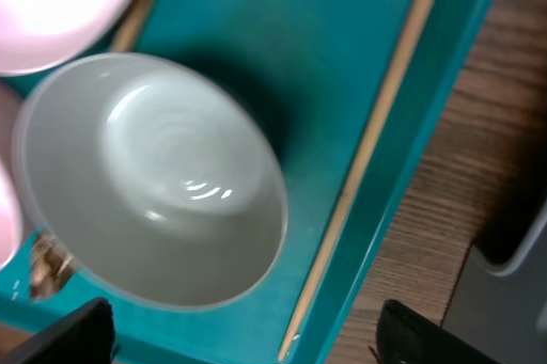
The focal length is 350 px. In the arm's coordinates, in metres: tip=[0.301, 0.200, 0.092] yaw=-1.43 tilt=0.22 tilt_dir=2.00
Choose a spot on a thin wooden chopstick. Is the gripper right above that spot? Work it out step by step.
Thin wooden chopstick: pixel (355, 176)
Going straight down, the gripper lands at: (272, 212)
Offset right in the picture ≈ 0.034 m
Offset up in the picture ≈ 0.003 m
Picture right, in the arm's axes = (cos(yaw), sin(yaw)) = (cos(-1.43), sin(-1.43)) = (0.140, -0.990)
Picture up, in the arm's axes = (-sin(yaw), cos(yaw)) = (0.990, 0.140)
Move = offset right × picture right + offset up × picture up = 0.034 × (0.140, -0.990) + 0.003 × (0.990, 0.140) = (0.008, -0.033) m
Goal = tip + move = (0.301, 0.200) + (0.008, -0.033) = (0.309, 0.167) m
Length of the move = √(0.008² + (-0.033)²) = 0.034 m
Lined up (within 0.02 m)? 0.034 ≥ 0.02, so no
